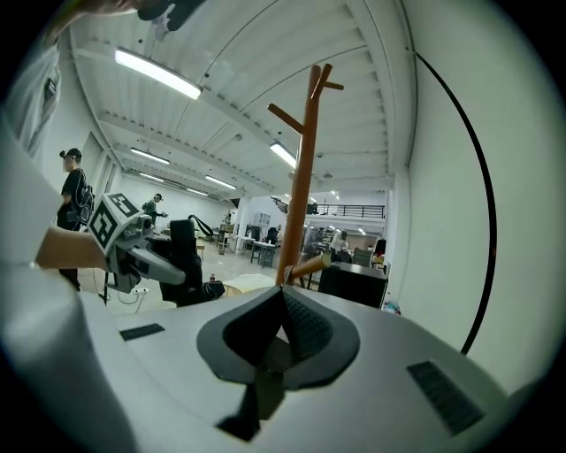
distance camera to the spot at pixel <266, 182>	4.71 metres
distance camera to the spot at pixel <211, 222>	5.45 metres
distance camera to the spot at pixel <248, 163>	3.41 metres
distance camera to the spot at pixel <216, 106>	1.41 metres
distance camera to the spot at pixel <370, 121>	1.41 metres
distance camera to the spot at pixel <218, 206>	5.48 metres
